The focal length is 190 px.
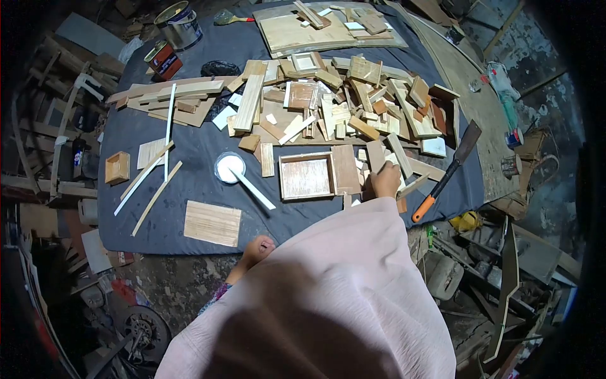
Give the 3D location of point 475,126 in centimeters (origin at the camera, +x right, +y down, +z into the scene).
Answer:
(83.7, -30.1, 57.0)

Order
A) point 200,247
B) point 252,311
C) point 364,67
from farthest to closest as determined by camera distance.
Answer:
point 200,247, point 364,67, point 252,311

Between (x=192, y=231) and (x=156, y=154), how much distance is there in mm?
319

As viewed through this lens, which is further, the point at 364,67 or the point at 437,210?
the point at 437,210

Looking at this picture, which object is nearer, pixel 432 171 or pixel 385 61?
pixel 432 171

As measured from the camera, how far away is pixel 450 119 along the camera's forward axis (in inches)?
22.33

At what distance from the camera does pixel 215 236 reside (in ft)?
1.809

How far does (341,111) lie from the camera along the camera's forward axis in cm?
55.8

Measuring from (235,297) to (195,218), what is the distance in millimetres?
393

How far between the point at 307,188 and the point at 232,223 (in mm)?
248

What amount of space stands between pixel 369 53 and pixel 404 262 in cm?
81.2

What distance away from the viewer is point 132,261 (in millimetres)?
1285

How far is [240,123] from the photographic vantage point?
52.9 cm

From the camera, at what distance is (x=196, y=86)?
1.869 ft

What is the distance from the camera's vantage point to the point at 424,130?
1.687 ft

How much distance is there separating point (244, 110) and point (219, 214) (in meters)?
0.323

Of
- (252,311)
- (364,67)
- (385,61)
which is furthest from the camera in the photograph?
(385,61)

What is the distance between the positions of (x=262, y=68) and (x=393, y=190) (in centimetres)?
59.0

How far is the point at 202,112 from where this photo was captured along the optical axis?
0.591 metres

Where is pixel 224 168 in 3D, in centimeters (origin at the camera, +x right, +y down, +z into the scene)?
(-21.2, -6.9, 54.8)

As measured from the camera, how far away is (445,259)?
97.5 centimetres

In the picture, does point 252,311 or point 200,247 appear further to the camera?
point 200,247

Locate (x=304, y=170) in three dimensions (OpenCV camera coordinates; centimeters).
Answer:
(2.7, -6.1, 57.1)
